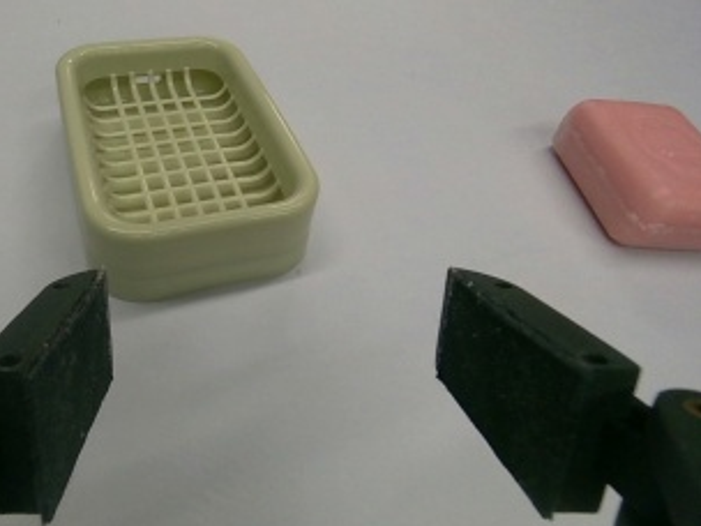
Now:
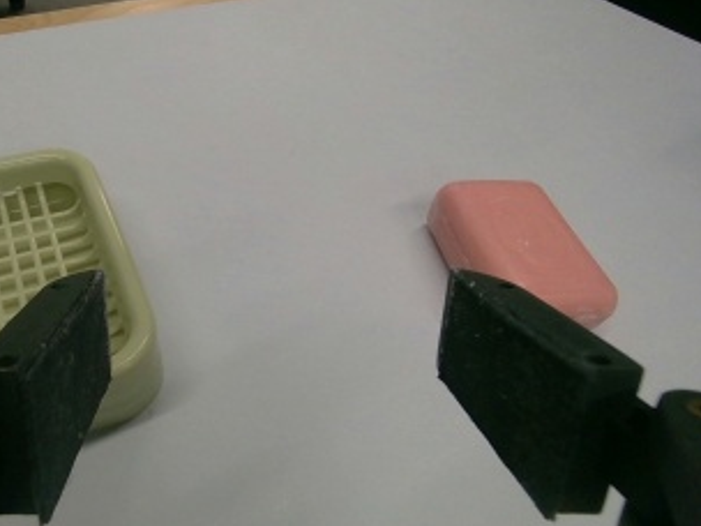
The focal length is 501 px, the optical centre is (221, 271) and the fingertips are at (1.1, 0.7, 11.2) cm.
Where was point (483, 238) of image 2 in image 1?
[622, 148]
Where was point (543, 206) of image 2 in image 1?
[684, 126]
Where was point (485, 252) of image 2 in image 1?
[625, 160]
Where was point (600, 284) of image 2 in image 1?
out of view
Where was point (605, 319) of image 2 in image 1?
out of view
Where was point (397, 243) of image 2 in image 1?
[522, 158]
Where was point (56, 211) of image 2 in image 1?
[202, 95]
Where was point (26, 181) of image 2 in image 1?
[176, 64]
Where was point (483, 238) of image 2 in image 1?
[623, 148]
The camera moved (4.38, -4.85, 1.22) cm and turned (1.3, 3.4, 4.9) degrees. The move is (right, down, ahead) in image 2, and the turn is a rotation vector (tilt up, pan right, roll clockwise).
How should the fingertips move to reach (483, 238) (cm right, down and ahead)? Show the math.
Match in image 1: (622, 148)
Lens distortion: small
Corrected for the turn = (622, 148) rotated by (-1.3, -3.4, -4.9) degrees = (563, 134)
Parallax in y = 134 − 238 = -104 px
Pixels from centre = 134 − 271 = -137 px
Depth = (focal length × move down − pixels from centre × move ahead) / parallax = (501 × (-4.85) − (-137) × 1.22) / (-104) = (-2429.85 − (-167.14)) / (-104) = -2262.71 / (-104) = 21.8 cm
Right of the camera = (x − centre x) × depth / focal length = (483 − 221) × 21.8 / 501 = 11.4 cm
Down from the camera = (y − centre y) × depth / focal length = (238 − 271) × 21.8 / 501 = -1.4 cm
From the fingertips = (right, down, depth) − fingertips = (11.4, -1.4, 21.8) − (1.1, 0.7, 11.2) = (10.3, -2.1, 10.6) cm
Between the fingers? no
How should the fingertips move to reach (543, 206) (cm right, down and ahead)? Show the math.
Match in image 1: (684, 126)
Lens distortion: small
Corrected for the turn = (684, 126) rotated by (-1.3, -3.4, -4.9) degrees = (616, 110)
Parallax in y = 110 − 206 = -96 px
Pixels from centre = 110 − 271 = -161 px
Depth = (focal length × move down − pixels from centre × move ahead) / parallax = (501 × (-4.85) − (-161) × 1.22) / (-96) = (-2429.85 − (-196.42)) / (-96) = -2233.43 / (-96) = 23.3 cm
Right of the camera ≈ 15.2 cm
Down from the camera ≈ -3.0 cm
From the fingertips = (right, down, depth) − fingertips = (15.2, -3.0, 23.3) − (1.1, 0.7, 11.2) = (14.1, -3.7, 12.1) cm
Between the fingers? no
